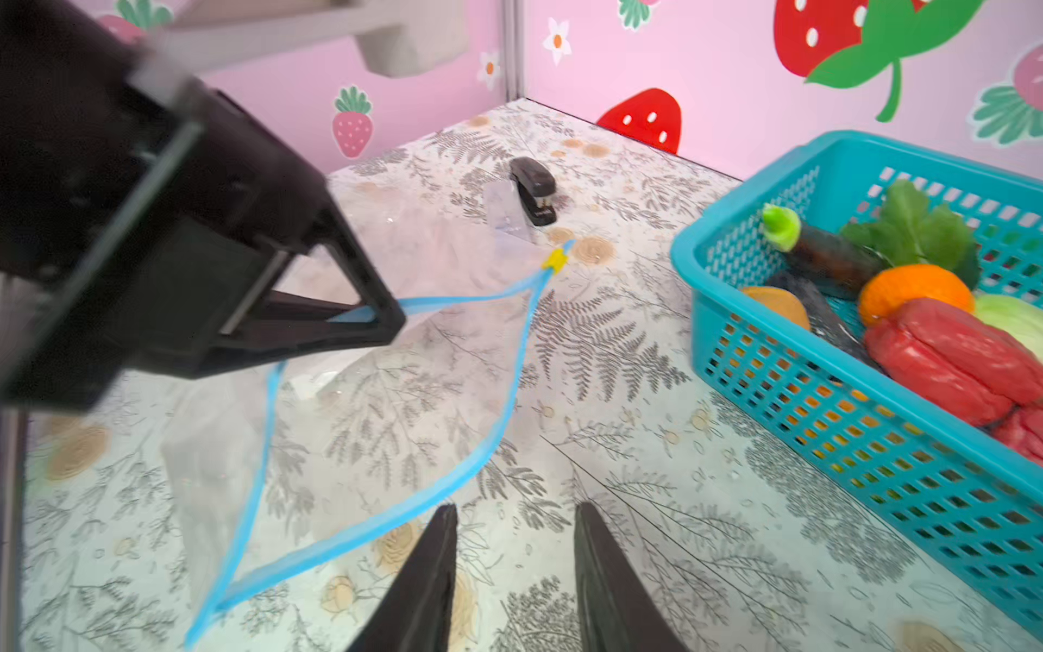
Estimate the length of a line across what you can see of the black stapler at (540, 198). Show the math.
Physical size ≈ 8.4 cm
Opposite edges: (523, 157), (551, 223)
Size in pixels = √((551 - 523)² + (223 - 157)²) = 72 px
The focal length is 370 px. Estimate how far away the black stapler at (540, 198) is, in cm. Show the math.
Distance = focal length × physical size / size in pixels = 370 × 8.4 / 72 = 43.2 cm
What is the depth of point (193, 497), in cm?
24.4
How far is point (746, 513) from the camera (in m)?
0.225
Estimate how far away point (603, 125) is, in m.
0.631
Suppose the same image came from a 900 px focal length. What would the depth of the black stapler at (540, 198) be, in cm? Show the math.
Distance = focal length × physical size / size in pixels = 900 × 8.4 / 72 = 105.0 cm
